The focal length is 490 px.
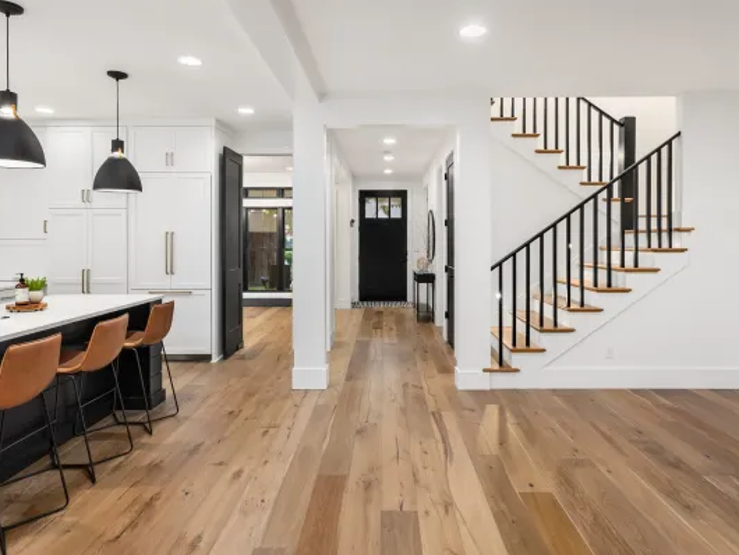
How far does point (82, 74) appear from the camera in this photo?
13.1ft

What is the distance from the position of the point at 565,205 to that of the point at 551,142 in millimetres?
917

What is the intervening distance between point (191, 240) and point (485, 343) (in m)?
3.32

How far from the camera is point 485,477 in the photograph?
285cm

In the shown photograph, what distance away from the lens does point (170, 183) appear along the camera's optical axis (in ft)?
17.7

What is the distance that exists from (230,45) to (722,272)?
4654mm

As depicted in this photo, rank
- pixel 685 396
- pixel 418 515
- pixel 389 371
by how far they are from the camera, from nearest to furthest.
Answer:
pixel 418 515, pixel 685 396, pixel 389 371

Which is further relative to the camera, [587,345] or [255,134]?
[255,134]

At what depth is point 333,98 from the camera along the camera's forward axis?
448 centimetres

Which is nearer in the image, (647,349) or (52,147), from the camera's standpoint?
(647,349)

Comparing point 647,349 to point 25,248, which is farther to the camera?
point 25,248

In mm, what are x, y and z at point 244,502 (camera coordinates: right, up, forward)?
(-646, -1165, 2602)

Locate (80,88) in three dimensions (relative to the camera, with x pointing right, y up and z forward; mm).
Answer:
(-2582, 1690, 4353)

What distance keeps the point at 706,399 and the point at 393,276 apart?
6.75 meters

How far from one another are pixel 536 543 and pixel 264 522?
4.14 feet

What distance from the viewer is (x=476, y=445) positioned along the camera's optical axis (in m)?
3.30

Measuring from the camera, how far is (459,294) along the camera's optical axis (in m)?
4.51

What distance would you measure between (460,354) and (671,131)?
4262 millimetres

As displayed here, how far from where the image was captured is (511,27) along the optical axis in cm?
309

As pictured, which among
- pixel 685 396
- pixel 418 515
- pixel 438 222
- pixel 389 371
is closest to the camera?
pixel 418 515

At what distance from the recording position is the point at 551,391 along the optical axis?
450 centimetres

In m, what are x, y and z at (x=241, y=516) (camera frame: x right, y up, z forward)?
(-0.63, -1.17, 2.47)

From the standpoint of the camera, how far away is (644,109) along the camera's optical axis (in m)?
6.14
